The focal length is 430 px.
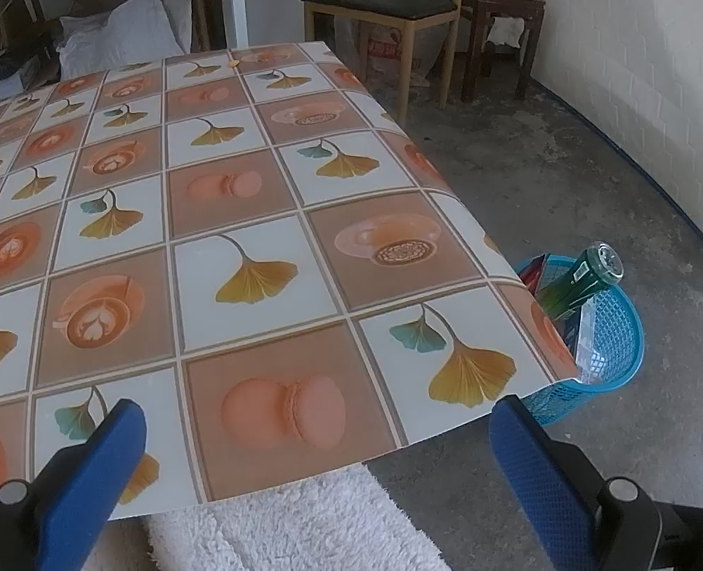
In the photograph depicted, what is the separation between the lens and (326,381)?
22.4 centimetres

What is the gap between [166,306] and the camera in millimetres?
253

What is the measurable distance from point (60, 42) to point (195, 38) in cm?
53.2

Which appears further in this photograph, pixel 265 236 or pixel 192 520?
pixel 265 236

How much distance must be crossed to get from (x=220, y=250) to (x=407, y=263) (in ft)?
0.416

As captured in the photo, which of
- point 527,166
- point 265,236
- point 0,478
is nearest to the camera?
point 0,478

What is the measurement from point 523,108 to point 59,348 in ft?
5.789

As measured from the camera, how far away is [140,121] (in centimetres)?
42.3

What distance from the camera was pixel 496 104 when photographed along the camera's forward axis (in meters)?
1.549

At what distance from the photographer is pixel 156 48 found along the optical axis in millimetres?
1296

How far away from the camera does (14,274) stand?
0.868ft

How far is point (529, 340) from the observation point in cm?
24.8

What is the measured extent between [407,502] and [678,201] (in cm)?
134.2

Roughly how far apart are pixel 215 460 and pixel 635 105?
1714 mm

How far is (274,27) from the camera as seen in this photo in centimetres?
165.9

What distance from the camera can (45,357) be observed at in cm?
22.0

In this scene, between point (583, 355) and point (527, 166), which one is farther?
point (527, 166)

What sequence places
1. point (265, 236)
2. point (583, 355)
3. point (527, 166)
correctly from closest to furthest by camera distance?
point (265, 236) < point (583, 355) < point (527, 166)

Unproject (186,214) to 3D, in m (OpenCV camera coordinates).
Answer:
(-0.126, -0.055, 0.312)

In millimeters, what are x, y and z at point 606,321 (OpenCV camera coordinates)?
(438, 60, 650)

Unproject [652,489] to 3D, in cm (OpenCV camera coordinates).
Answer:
(59.0, 38.7, 61.7)

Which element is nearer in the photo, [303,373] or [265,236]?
[303,373]

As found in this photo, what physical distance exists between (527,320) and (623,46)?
160.8cm
